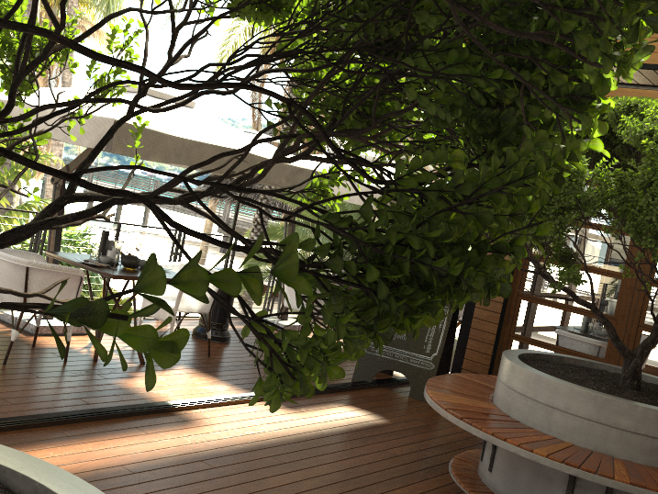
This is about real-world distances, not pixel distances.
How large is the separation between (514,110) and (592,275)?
306 inches

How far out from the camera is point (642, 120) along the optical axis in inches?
187

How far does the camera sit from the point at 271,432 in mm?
5617

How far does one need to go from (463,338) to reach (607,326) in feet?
12.8

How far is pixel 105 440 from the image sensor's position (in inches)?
189

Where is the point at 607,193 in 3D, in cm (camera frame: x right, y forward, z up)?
(146, 426, 28)

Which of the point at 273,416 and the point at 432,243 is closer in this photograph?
the point at 432,243

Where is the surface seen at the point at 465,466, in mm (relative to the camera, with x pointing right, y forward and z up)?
(951, 5724, -1528)

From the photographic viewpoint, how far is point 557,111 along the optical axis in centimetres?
108

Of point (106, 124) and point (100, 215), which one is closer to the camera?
point (100, 215)

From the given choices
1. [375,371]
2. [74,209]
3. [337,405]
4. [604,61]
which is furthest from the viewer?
[74,209]

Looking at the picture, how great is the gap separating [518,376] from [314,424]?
1.61 meters

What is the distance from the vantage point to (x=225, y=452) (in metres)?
5.03

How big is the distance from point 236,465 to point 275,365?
412cm

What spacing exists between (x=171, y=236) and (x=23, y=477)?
1.32m

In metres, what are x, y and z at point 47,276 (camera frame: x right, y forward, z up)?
(-2.07, 5.96, -0.22)

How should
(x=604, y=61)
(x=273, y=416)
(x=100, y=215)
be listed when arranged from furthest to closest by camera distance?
(x=273, y=416)
(x=100, y=215)
(x=604, y=61)

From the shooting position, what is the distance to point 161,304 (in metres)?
0.47

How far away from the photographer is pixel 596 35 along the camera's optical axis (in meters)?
1.01

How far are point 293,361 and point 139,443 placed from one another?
4263mm

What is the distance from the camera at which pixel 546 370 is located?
18.0ft

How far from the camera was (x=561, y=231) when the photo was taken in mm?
4436

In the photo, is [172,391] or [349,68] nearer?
[349,68]
